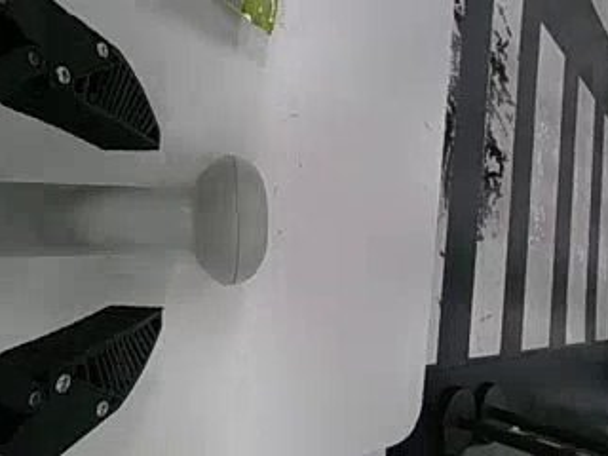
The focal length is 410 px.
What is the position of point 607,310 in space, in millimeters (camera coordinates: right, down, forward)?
(3096, 846, 4208)

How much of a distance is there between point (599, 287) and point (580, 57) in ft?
7.08

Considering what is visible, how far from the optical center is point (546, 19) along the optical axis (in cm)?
291.7

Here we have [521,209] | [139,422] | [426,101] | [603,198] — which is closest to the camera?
[139,422]

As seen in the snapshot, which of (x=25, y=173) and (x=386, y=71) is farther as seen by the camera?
(x=386, y=71)

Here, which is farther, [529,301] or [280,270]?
[529,301]

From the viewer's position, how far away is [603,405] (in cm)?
410.3

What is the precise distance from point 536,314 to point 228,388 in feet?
10.05

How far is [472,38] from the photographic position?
2.15 meters

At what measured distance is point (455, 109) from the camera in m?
2.02

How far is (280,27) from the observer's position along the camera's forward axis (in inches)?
11.73

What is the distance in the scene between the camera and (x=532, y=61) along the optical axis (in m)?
2.75

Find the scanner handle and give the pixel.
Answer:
[111, 219]

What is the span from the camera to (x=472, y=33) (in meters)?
2.15

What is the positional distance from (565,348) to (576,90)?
83.81 inches

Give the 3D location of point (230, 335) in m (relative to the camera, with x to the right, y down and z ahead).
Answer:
(-0.048, 0.071, 0.273)

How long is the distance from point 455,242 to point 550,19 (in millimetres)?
2121

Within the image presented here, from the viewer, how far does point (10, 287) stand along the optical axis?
19.2cm
